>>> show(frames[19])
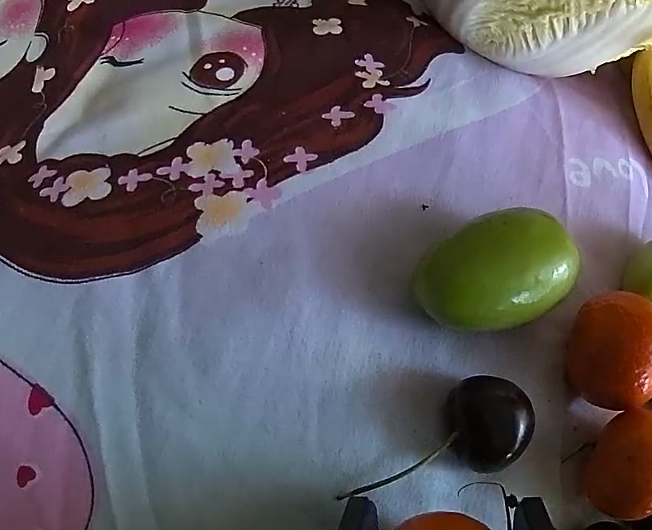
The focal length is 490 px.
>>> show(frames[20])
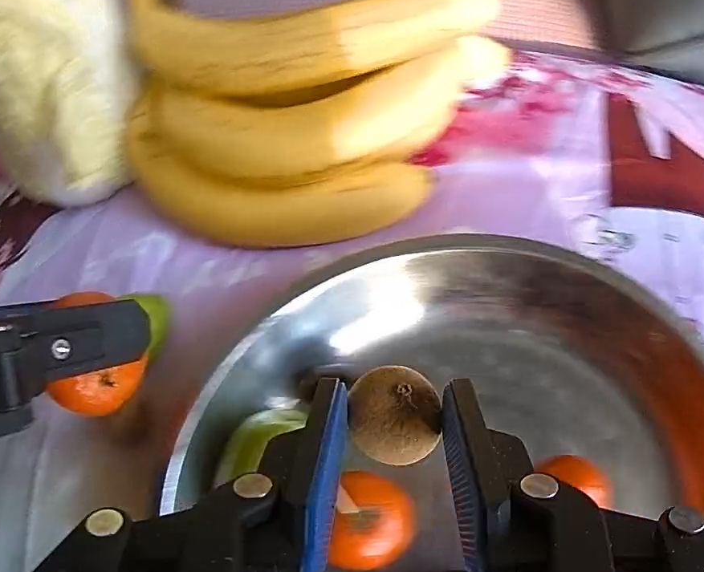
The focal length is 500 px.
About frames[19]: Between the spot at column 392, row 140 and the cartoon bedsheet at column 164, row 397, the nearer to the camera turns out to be the cartoon bedsheet at column 164, row 397.
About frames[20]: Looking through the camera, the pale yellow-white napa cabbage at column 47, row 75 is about 180 mm away.
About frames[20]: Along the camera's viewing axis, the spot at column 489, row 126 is 284 mm out.
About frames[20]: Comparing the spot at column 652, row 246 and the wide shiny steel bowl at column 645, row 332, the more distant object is the spot at column 652, row 246.
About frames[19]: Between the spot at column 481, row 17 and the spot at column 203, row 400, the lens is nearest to the spot at column 203, row 400.
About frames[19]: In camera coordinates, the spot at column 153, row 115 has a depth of 158 mm.
